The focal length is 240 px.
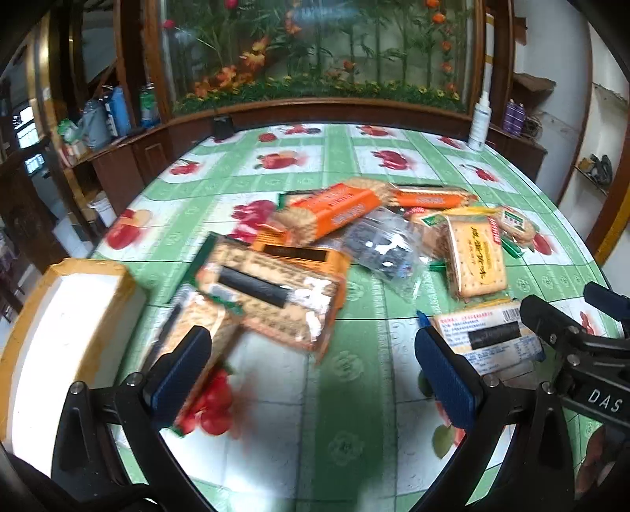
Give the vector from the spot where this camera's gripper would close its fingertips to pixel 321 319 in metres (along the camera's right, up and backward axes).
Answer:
(0.006, -0.002, -0.019)

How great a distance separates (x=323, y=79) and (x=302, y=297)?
125.2cm

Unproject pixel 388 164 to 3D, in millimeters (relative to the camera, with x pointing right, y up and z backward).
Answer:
(130, 163, -376)

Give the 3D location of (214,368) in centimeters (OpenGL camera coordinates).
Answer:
(-7.0, -7.7, -15.1)

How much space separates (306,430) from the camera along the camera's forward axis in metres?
0.122

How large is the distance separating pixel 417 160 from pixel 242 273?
385mm

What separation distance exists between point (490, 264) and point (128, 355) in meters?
0.328

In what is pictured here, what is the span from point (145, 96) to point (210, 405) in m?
1.536

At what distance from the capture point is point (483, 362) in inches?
4.89

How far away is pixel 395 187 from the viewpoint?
25.4 cm

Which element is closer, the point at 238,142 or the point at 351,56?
the point at 238,142

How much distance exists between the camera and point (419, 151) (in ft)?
1.424

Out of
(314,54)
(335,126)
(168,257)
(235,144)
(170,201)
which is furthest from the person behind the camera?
(314,54)

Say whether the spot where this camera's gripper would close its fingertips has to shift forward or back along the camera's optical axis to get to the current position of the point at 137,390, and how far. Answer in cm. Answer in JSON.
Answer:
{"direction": "back", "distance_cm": 7.5}

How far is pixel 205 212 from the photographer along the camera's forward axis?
290 millimetres

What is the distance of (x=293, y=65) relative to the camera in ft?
3.047

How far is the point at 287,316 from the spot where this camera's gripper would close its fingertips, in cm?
2.8

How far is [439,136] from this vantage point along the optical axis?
53.4 centimetres

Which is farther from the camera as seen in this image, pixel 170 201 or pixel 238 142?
pixel 238 142

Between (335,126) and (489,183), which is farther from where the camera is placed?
(335,126)

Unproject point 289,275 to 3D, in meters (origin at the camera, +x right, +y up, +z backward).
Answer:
(-0.016, -0.010, -0.164)

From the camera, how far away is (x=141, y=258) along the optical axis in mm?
235

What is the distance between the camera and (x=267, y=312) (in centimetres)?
15.7

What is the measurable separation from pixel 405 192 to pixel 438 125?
117.9 centimetres

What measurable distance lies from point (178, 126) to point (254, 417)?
55.82 inches

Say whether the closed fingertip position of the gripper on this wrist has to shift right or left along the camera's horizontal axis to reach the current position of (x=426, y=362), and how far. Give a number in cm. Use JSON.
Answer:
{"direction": "right", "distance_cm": 5.1}

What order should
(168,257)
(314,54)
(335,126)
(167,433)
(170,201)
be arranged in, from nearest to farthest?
(167,433) → (168,257) → (170,201) → (335,126) → (314,54)
